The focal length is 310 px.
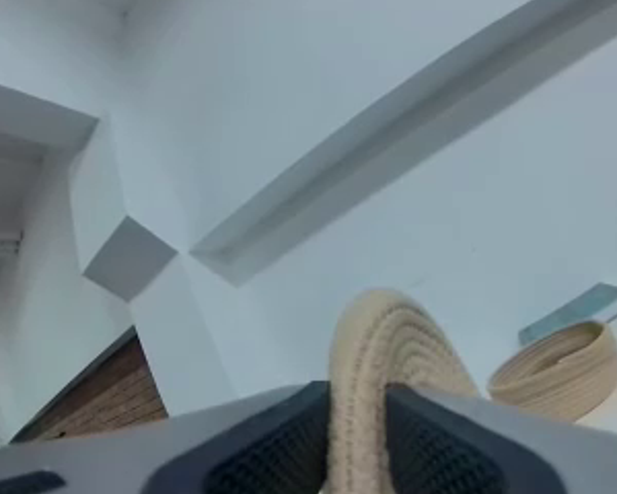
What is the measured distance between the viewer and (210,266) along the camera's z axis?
3.630 ft

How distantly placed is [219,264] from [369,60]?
0.847 m

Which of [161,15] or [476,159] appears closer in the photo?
[476,159]

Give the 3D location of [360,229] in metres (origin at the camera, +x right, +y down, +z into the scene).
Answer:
(0.157, -0.053, 0.920)

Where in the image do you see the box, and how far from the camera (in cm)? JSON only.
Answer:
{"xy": [558, 369], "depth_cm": 32.8}

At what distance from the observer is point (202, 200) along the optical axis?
1.024 m

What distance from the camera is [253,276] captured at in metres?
1.112

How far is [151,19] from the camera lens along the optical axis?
4.380 ft

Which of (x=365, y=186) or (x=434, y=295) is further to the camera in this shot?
(x=365, y=186)

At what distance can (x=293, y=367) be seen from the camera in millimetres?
1027

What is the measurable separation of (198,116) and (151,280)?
62.4cm

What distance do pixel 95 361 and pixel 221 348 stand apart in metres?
1.114

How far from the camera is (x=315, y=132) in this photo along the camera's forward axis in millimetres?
822

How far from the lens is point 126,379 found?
1576mm

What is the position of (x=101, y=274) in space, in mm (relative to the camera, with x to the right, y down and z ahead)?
(-792, 111, 1104)

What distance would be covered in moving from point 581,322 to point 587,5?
0.985 meters

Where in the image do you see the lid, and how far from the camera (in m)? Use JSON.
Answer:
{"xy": [369, 414], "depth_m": 0.100}

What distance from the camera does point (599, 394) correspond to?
299 millimetres

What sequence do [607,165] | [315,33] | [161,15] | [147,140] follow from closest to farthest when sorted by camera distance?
[607,165], [315,33], [147,140], [161,15]
